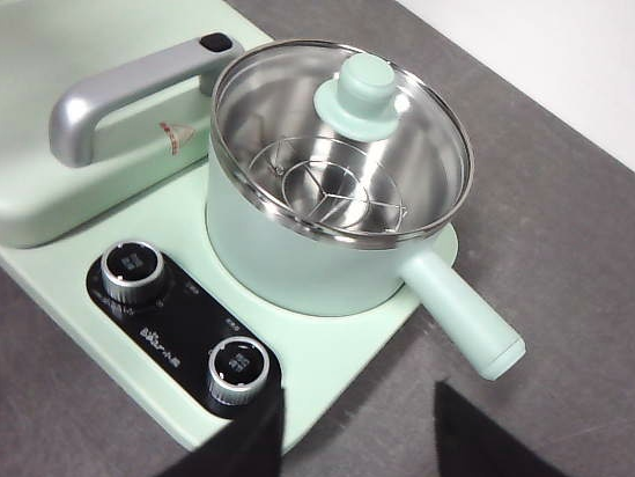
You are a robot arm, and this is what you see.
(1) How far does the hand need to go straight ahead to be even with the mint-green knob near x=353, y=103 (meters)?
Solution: Around 0.179 meters.
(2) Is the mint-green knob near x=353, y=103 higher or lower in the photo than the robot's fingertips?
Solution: Higher.
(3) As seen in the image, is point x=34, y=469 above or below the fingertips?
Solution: Below.
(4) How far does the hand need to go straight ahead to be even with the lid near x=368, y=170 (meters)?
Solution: Around 0.266 meters.
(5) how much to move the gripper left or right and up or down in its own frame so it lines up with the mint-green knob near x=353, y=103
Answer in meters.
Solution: Left 0.003 meters, up 0.058 meters.
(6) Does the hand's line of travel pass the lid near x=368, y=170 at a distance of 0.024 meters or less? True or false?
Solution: True.
